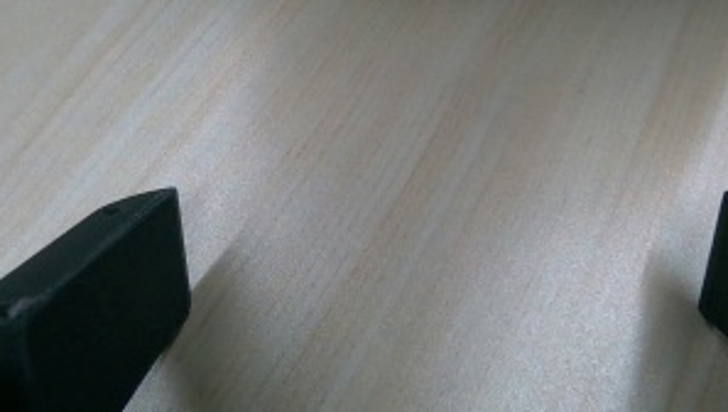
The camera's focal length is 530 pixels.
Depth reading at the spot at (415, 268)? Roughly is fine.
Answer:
Around 0.10 metres.
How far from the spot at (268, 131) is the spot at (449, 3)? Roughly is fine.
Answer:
0.05 metres or so.
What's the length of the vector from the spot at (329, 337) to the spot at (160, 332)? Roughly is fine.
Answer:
Close to 0.03 metres.
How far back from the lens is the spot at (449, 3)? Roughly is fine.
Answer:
That's 0.12 metres.
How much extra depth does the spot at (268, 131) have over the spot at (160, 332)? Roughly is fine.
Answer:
0.03 metres.
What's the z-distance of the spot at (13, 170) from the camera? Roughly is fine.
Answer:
Depth: 0.11 metres.
